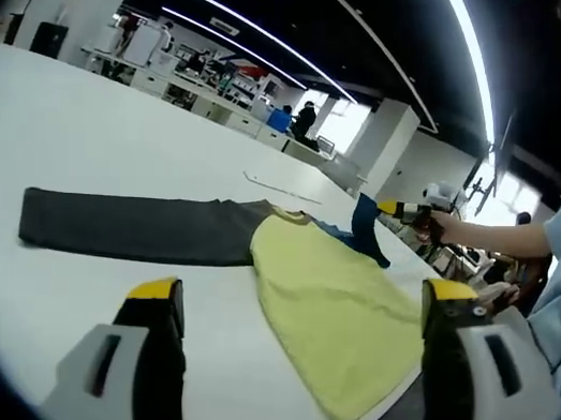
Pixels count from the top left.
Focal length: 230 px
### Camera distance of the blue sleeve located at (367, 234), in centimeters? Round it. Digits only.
52

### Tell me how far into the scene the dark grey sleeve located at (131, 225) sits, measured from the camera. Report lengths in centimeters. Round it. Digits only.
23

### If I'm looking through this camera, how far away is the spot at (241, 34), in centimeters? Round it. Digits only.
450

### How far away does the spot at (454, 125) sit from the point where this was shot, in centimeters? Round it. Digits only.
326

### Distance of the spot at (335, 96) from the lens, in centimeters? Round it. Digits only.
530

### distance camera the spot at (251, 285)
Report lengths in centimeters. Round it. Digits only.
27

